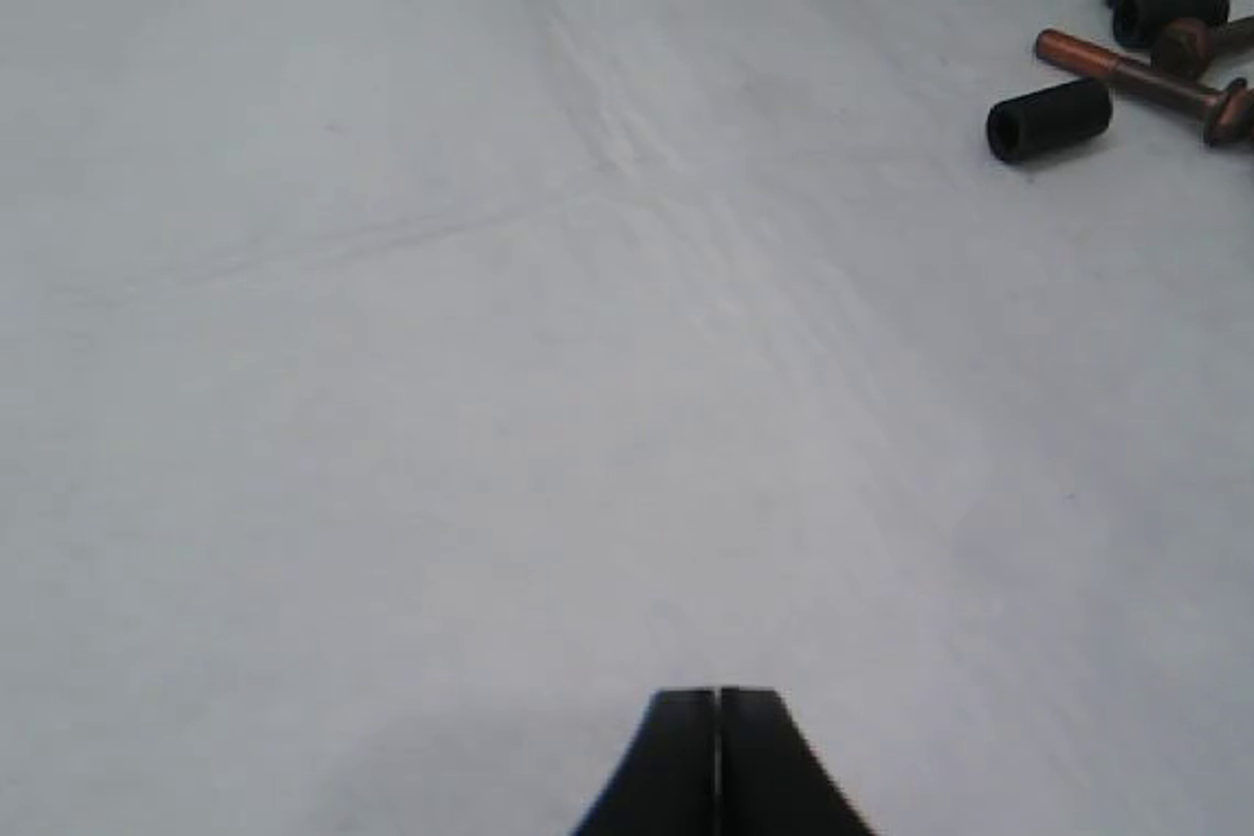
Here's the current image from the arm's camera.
<question>How long does the black sleeve near (1048, 119) measure from end to end? Report lengths in centimetres.</question>
<answer>3.9</answer>
<question>What's the grasp width for the black sleeve near (1048, 119)? Report lengths in centimetres.</question>
<answer>1.9</answer>
<question>distance camera the bolt near (1147, 86)
Report lengths in centimetres.</question>
<answer>35.6</answer>
